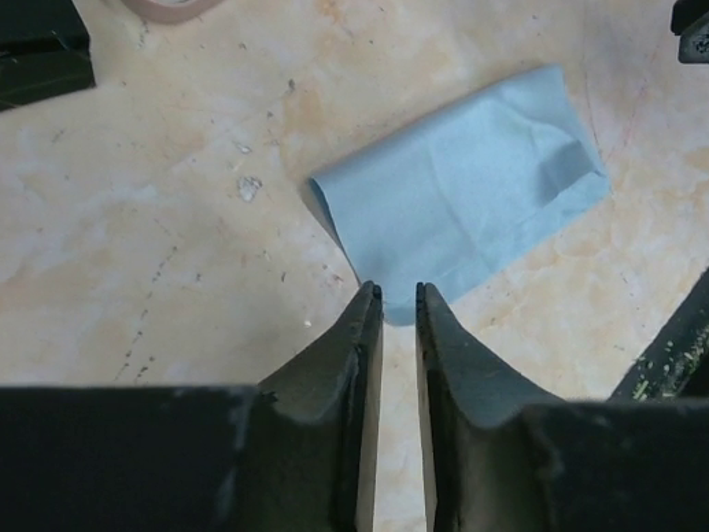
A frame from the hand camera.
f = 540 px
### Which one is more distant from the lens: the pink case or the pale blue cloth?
the pale blue cloth

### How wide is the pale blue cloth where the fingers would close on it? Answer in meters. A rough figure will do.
0.07 m

